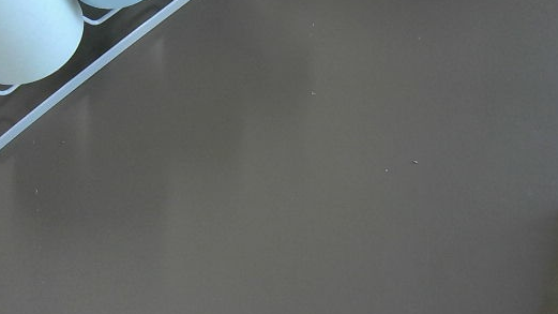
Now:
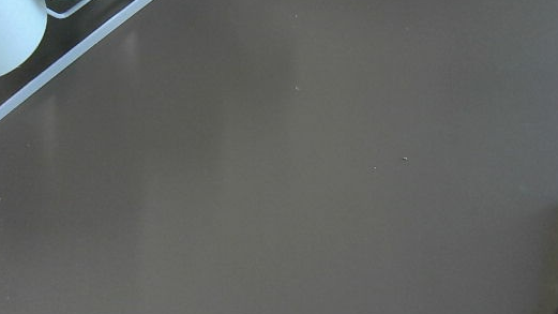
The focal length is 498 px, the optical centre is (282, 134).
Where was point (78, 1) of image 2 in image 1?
[111, 10]
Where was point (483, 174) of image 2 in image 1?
[490, 178]
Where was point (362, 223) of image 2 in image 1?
[372, 222]
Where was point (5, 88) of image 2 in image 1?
[43, 89]
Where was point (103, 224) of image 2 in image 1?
[129, 217]
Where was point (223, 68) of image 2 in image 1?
[243, 73]
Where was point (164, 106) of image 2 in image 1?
[188, 108]
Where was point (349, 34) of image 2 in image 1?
[363, 43]
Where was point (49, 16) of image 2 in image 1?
[85, 23]
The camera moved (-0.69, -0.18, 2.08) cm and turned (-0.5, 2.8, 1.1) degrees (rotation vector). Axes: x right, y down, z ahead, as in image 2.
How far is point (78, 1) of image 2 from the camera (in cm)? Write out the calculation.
Same point in image 1: (111, 10)
Lens distortion: small
With the camera's turn undone = (111, 10) rotated by (0.5, -2.8, -1.1) degrees = (80, 7)
Disparity in y = 7 − 1 = 6 px, too small to triangulate
Estimated depth ≈ 35.8 cm
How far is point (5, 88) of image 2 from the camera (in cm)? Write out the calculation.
Same point in image 1: (43, 89)
Lens distortion: small
With the camera's turn undone = (43, 89) rotated by (0.5, -2.8, -1.1) degrees = (11, 88)
Disparity in x = 11 − 5 = 6 px, too small to triangulate
Estimated depth ≈ 35.7 cm
